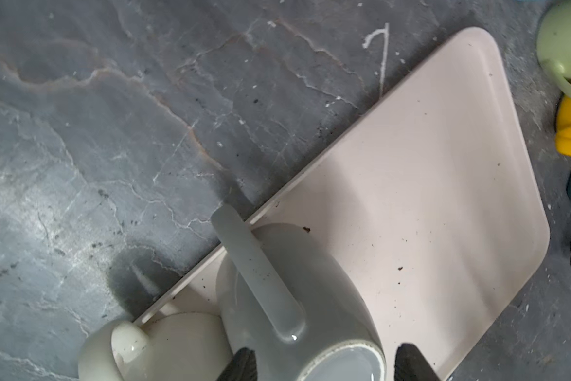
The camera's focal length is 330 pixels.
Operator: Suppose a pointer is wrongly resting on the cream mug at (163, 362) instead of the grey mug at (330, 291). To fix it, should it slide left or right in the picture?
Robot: right
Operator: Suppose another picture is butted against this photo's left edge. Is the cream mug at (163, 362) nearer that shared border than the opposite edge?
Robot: yes
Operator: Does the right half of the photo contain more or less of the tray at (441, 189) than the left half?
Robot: more
